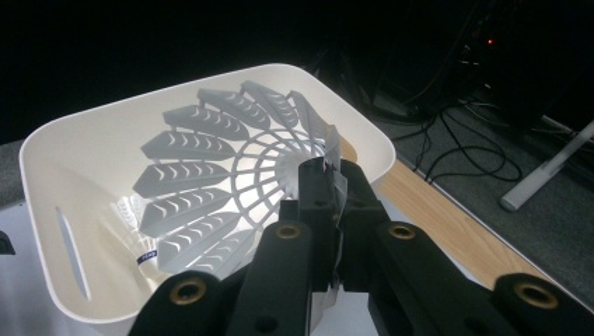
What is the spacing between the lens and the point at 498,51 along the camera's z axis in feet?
5.42

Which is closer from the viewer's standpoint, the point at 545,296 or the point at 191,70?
the point at 545,296

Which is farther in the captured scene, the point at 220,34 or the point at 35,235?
the point at 220,34

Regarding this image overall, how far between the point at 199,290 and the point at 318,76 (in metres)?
1.55

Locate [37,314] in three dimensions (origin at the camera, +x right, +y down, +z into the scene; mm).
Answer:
(-234, 132, 274)

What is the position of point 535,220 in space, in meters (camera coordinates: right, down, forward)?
(1.000, 0.217, 1.255)

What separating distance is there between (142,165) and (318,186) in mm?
276

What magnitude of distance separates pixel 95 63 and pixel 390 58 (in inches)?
44.97

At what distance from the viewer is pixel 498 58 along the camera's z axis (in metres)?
1.67

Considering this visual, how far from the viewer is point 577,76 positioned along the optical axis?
3.809 feet

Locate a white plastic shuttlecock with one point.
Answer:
(210, 182)

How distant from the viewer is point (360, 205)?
0.271 ft

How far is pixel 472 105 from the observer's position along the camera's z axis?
1.80m

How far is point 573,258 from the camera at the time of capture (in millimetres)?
1153

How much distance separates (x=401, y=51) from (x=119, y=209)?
136.1cm

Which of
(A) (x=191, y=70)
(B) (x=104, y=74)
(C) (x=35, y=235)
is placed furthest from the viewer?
(A) (x=191, y=70)

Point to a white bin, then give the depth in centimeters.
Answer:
(42, 203), 20.3 centimeters

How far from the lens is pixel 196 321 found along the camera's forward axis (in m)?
0.05

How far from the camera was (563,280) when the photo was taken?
108.5cm
